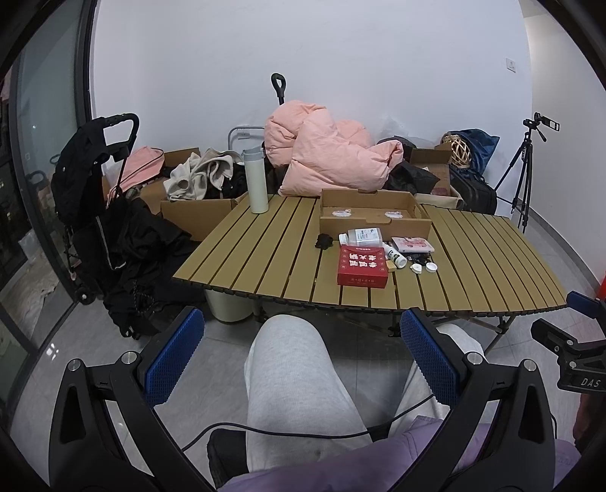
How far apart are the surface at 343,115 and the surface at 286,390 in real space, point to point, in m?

1.285 meters

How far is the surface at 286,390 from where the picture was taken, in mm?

251 millimeters

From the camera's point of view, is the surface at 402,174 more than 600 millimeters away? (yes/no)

Yes

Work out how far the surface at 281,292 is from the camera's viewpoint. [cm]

47.5 centimeters

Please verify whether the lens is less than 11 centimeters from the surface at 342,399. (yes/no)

No

